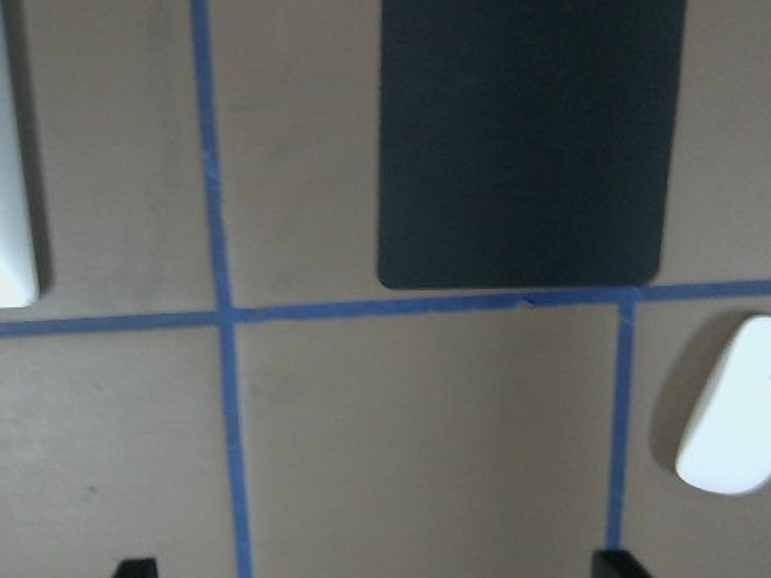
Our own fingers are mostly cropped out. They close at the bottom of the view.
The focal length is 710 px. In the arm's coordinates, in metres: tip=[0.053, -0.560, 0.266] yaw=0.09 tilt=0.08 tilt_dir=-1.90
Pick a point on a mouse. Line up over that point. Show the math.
Mouse: at (741, 433)
Spot straight below the gripper: (354, 336)
Offset right in the image: about 0.229 m
Offset up in the image: about -0.060 m
Image right, in the arm's axes = (cos(yaw), sin(yaw)) = (cos(0.09), sin(0.09)) = (0.996, 0.090)
Image up, in the arm's axes = (-sin(yaw), cos(yaw)) = (-0.090, 0.996)
Move = offset right * image right + offset up * image up = 0.229 * (0.996, 0.090) + (-0.060) * (-0.090, 0.996) = (0.233, -0.039) m
Target = tip + move = (0.053, -0.560) + (0.233, -0.039) = (0.286, -0.599) m
Distance to move = sqrt(0.233^2 + (-0.039)^2) = 0.236 m
Lined up already (within 0.02 m)? 0.236 >= 0.02, so no
